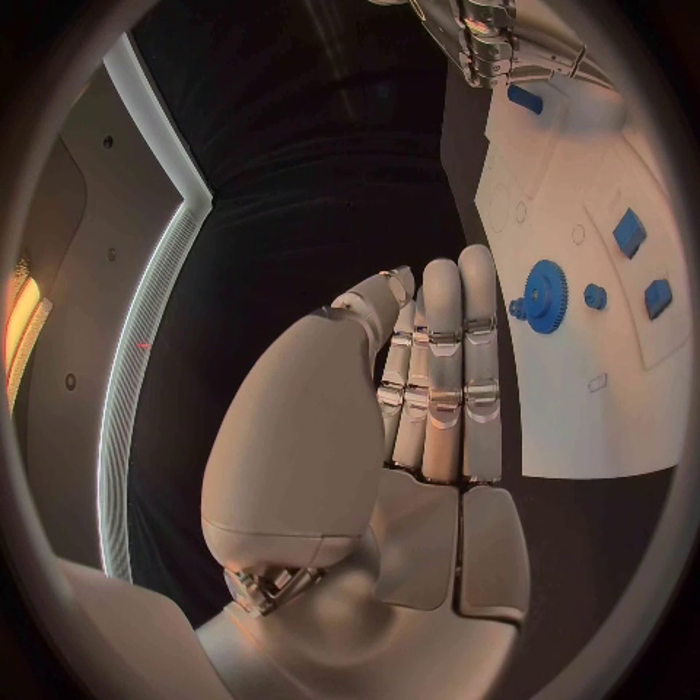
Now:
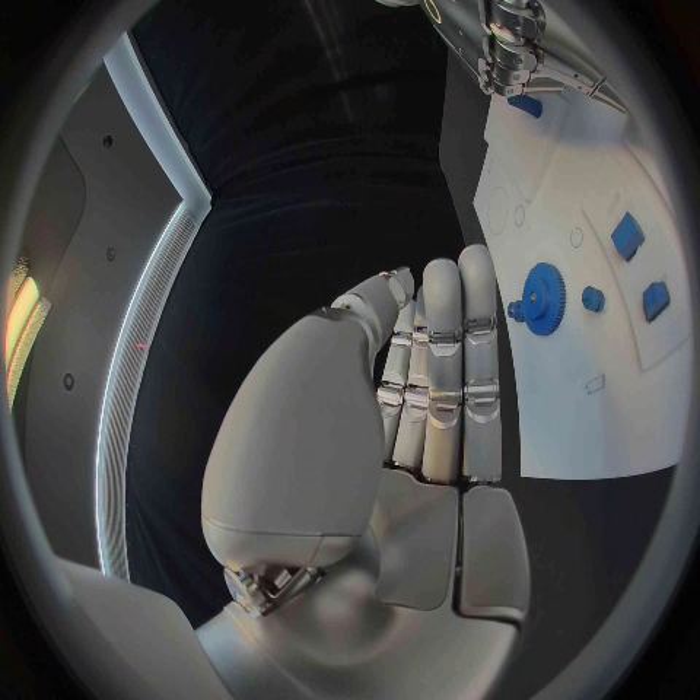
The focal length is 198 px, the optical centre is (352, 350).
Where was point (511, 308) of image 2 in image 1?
[512, 306]
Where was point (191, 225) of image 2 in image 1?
[193, 224]
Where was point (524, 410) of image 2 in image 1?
[526, 409]
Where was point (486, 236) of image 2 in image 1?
[487, 234]
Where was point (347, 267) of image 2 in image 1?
[349, 266]
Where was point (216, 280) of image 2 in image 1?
[217, 279]
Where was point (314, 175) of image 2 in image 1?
[315, 174]
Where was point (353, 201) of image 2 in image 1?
[354, 200]
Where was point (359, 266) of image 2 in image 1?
[360, 264]
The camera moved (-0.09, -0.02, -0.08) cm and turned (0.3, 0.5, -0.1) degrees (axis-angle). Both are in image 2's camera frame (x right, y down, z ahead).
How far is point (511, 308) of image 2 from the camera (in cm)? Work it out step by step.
In image 1: (512, 306)
Lens distortion: too large to triangulate
Depth ≈ 18.9 cm
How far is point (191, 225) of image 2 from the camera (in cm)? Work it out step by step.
In image 1: (193, 224)
Lens distortion: too large to triangulate
Depth ≈ 106.0 cm
